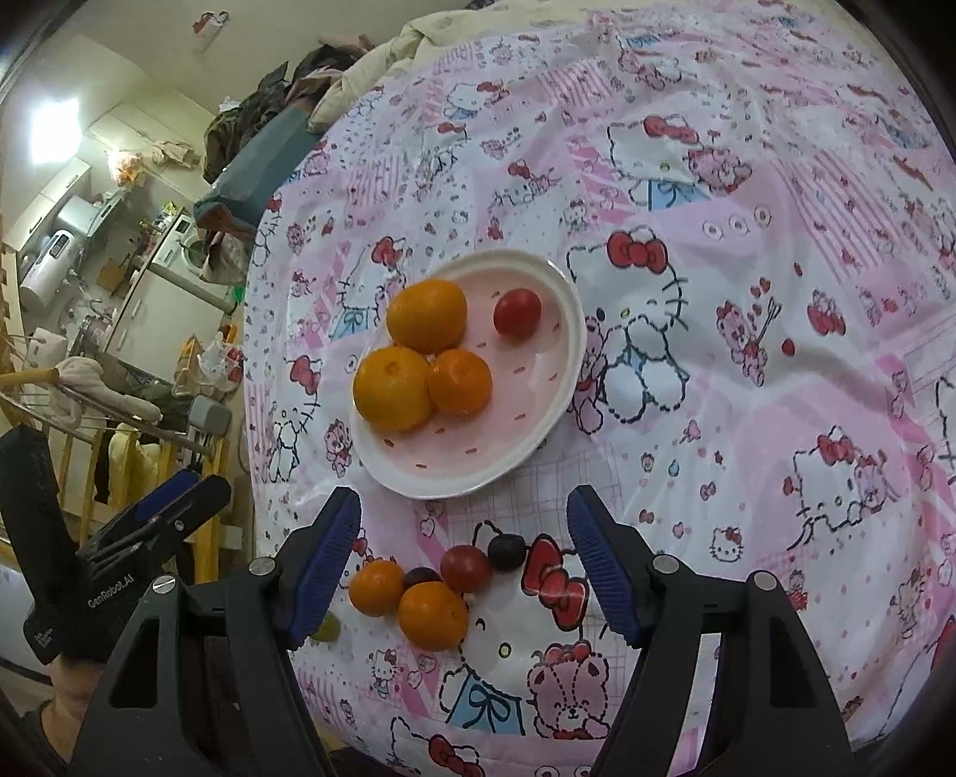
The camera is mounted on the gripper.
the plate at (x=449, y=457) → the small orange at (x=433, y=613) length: 106 millimetres
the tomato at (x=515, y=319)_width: 32 millimetres
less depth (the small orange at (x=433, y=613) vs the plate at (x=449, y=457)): The small orange
